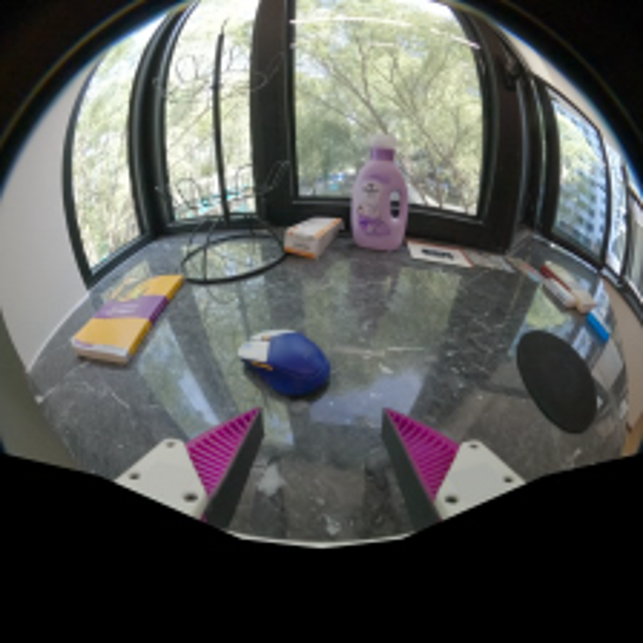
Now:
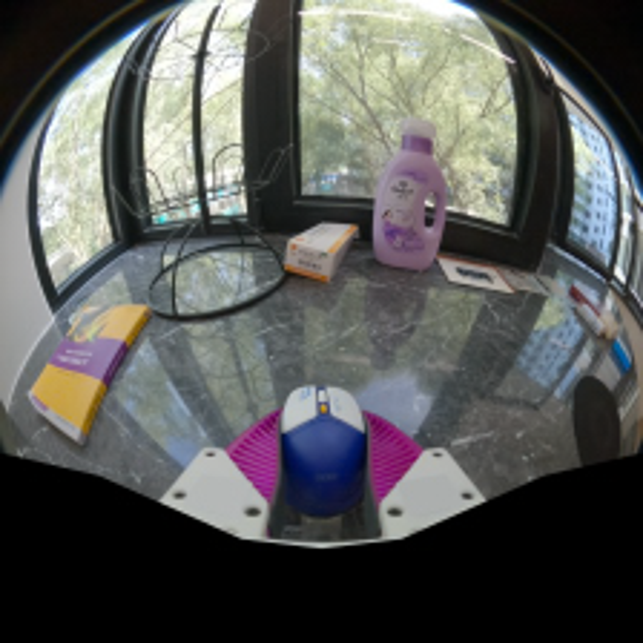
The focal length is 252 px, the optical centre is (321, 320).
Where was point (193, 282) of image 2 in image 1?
[216, 260]
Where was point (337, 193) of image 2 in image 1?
[332, 193]
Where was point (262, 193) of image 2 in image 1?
[268, 195]
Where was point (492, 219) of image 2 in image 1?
[460, 210]
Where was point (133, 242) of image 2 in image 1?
[158, 235]
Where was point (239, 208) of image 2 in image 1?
[248, 207]
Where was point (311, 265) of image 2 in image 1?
[302, 246]
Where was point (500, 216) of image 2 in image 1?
[468, 207]
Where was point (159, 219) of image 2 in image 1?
[180, 215]
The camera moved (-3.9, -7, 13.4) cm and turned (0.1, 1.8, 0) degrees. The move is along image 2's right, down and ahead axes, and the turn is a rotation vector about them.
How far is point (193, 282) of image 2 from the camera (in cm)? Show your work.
Same point in image 1: (216, 260)
Lens distortion: too large to triangulate
Depth: about 39.0 cm
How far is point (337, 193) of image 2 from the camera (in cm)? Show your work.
Same point in image 1: (332, 193)
Lens distortion: too large to triangulate
Depth: about 51.4 cm
